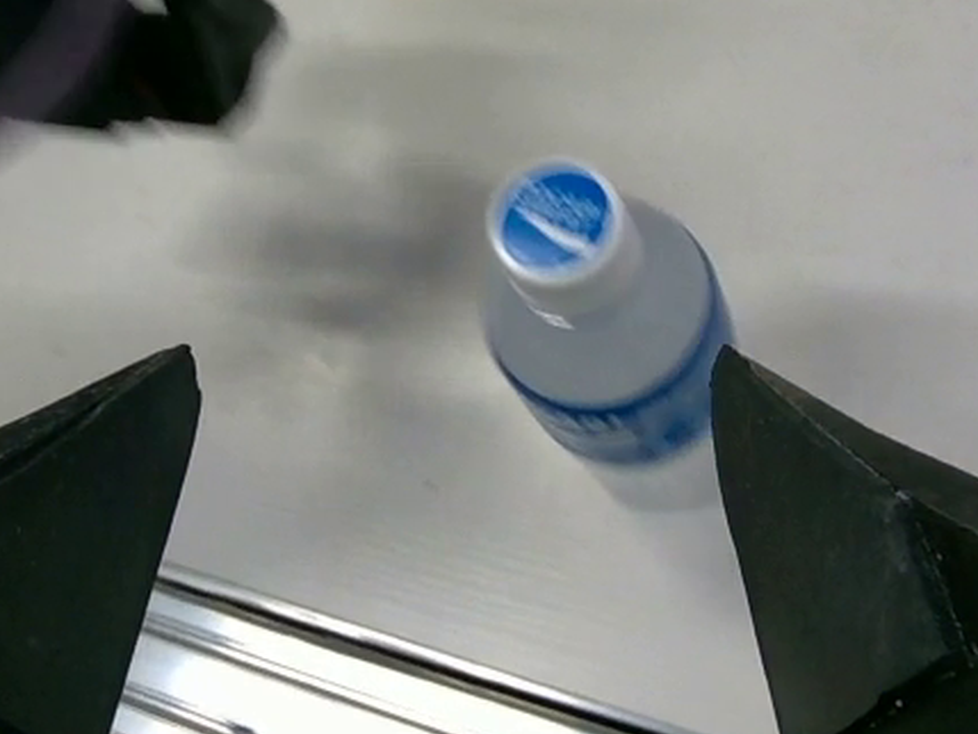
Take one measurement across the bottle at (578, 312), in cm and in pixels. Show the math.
Physical size ~ 6.3 cm
Edges: (487, 308), (730, 319)
Size in pixels = sqrt((730 - 487)**2 + (319 - 308)**2) = 243 px
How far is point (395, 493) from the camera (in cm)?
39.6
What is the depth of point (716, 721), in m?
0.33
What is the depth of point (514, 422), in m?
0.39
